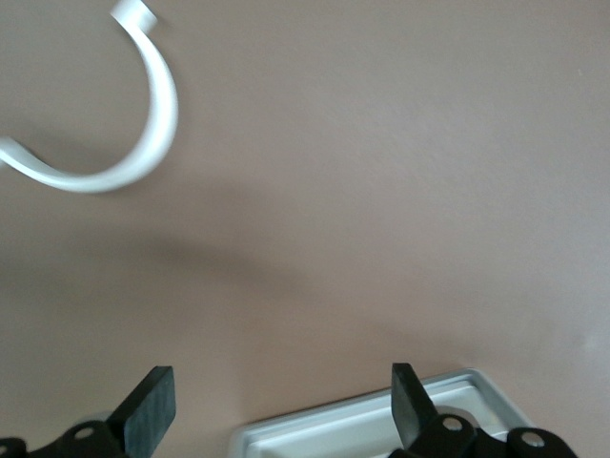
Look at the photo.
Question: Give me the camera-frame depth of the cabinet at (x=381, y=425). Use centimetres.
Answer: 40.6

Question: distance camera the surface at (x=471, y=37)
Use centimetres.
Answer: 34.2

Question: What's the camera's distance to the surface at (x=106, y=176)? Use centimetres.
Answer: 32.8

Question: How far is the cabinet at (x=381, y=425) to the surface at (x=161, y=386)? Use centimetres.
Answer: 33.9

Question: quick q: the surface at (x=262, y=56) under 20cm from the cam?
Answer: Nope.

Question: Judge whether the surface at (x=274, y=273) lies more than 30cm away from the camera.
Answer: Yep.

